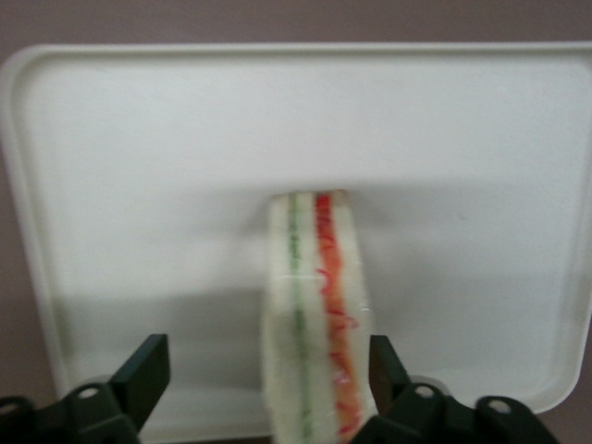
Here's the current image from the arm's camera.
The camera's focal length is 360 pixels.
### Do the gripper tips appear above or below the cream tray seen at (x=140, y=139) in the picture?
below

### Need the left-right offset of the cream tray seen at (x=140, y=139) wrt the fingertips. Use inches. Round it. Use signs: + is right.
-3

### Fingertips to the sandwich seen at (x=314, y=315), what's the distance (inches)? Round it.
1

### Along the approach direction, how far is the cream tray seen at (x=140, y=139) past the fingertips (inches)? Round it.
3

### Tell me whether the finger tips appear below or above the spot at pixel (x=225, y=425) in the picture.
above

